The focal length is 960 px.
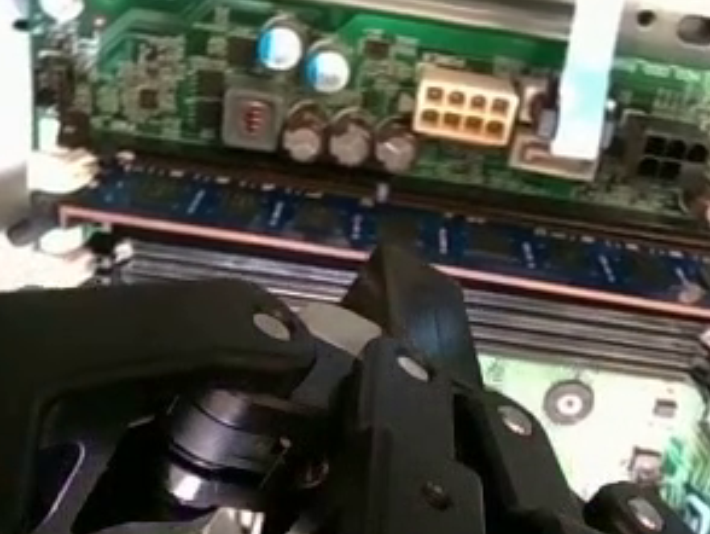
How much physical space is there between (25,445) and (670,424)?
7.22 inches

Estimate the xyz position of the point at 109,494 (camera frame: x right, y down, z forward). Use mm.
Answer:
(-27, 25, 103)

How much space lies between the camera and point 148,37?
19.1 centimetres

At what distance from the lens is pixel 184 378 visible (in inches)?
3.87

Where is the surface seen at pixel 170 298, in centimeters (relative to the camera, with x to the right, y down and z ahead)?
(-2.0, 0.4, 10.6)

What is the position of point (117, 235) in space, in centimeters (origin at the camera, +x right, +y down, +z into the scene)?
(-4.9, -0.6, 19.9)

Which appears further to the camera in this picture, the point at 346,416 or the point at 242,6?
the point at 242,6

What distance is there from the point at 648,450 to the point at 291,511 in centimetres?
14.5

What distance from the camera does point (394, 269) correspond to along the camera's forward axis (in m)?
0.150

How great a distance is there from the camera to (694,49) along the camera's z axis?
0.647 ft

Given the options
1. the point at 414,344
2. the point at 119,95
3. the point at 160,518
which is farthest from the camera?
the point at 119,95

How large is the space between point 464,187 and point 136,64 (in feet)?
0.232

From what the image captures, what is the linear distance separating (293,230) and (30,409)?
96 mm

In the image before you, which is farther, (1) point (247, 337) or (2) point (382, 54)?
(2) point (382, 54)

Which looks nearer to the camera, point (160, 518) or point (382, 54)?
point (160, 518)

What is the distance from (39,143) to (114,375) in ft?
0.406

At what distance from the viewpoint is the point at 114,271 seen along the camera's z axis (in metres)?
0.200

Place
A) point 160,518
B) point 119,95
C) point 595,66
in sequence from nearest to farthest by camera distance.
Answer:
1. point 160,518
2. point 595,66
3. point 119,95

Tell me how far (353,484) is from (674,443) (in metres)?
0.158

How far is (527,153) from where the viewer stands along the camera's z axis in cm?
18.9

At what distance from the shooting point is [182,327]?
10.3 centimetres

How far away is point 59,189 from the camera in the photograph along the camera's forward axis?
185 millimetres

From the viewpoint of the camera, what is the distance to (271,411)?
0.356 ft
